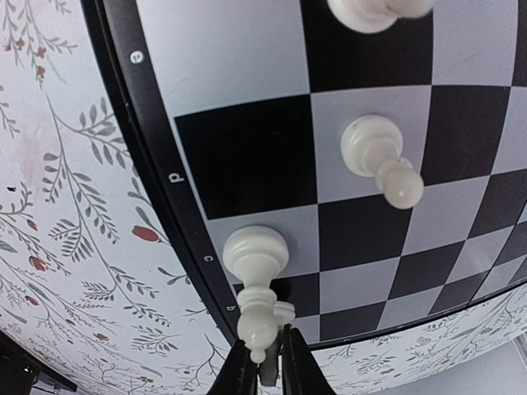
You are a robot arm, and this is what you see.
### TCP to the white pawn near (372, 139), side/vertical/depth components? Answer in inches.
Getting the fingertips onto the white pawn near (372, 139) requires moving 0.9 inches right, 2.9 inches up and 0.1 inches back.

